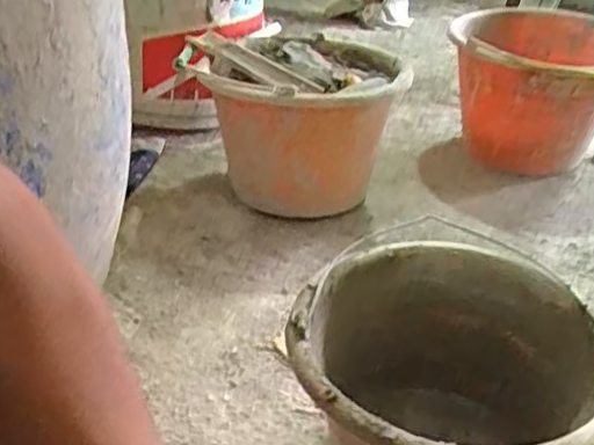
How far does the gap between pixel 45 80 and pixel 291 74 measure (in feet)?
1.27

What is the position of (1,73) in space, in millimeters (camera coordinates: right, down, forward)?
(-217, -109, 518)

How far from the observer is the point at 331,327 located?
0.67 m

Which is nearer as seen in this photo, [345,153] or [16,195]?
[16,195]

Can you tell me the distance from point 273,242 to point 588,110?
21.09 inches

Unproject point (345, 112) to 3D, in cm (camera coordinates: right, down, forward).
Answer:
(5.5, -12.6, 83.2)

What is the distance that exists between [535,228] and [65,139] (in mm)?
641

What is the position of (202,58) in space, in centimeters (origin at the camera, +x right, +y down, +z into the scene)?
(-12.0, -20.8, 90.7)

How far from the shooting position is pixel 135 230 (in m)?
0.91

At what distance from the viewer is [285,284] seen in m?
0.84

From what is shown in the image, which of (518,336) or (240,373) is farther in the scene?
(240,373)

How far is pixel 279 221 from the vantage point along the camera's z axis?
93.7 cm

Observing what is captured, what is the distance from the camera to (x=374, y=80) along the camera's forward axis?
0.88 meters

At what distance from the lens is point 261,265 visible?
33.76 inches

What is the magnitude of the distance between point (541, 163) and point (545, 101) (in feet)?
0.37

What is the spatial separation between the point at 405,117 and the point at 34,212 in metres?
1.02

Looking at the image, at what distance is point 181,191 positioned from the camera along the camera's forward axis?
990 millimetres

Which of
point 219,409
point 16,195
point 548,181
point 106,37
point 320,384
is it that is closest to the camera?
point 16,195

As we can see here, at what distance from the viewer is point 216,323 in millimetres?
774

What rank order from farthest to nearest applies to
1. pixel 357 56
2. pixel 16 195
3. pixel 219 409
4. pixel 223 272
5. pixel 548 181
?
pixel 548 181 → pixel 357 56 → pixel 223 272 → pixel 219 409 → pixel 16 195

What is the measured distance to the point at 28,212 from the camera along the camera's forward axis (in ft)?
0.98

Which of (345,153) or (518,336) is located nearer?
(518,336)

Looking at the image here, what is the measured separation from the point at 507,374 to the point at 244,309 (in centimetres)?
29.1
